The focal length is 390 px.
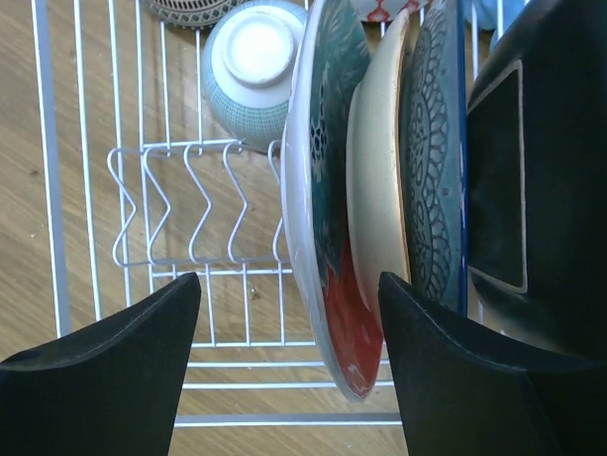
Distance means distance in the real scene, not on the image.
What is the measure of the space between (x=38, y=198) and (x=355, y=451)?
0.369 meters

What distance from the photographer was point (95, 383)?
76 millimetres

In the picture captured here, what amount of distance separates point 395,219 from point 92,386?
10.2cm

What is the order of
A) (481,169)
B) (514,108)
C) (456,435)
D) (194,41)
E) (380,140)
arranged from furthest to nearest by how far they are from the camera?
(194,41) > (481,169) > (514,108) > (380,140) > (456,435)

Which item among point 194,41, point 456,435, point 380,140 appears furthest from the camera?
point 194,41

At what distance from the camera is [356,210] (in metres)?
0.153

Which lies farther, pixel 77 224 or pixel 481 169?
pixel 77 224

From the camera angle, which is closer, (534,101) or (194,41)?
(534,101)

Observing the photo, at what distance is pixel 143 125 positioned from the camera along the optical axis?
34.1cm

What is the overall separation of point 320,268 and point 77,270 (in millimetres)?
310

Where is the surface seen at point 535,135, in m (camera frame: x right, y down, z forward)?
(0.096, -0.038, 0.160)

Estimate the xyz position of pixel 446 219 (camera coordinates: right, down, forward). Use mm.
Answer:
(46, -3, 125)

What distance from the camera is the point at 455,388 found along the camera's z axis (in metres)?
0.074

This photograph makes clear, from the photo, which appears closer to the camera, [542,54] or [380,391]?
[542,54]

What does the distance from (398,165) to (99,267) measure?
31.2cm

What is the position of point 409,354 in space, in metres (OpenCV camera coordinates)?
(0.029, 0.035, 0.107)

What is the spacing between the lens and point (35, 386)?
60mm

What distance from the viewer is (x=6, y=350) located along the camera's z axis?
0.360 m

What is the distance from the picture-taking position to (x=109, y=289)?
0.352 meters

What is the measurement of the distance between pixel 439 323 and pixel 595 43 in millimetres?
117

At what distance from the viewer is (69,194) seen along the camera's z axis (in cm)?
34.9

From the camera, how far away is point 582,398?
4.4 centimetres

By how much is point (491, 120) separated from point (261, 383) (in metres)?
0.282
